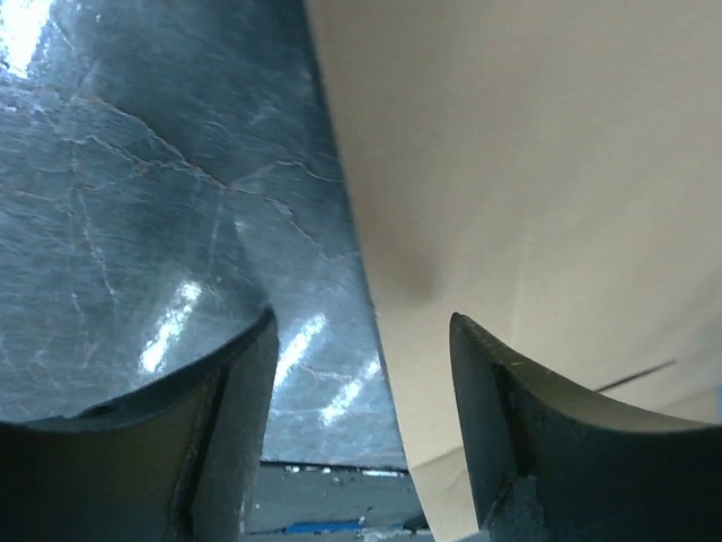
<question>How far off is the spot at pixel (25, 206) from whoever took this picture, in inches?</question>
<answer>4.0 in</answer>
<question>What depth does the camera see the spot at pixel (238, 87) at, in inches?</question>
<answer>3.9 in</answer>
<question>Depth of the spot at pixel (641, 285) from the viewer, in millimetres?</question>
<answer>204 mm</answer>
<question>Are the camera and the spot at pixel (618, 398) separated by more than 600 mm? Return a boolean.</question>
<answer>False</answer>
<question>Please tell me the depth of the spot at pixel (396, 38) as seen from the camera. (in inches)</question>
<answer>4.1 in</answer>
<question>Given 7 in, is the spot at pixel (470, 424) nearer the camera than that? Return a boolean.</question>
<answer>True</answer>
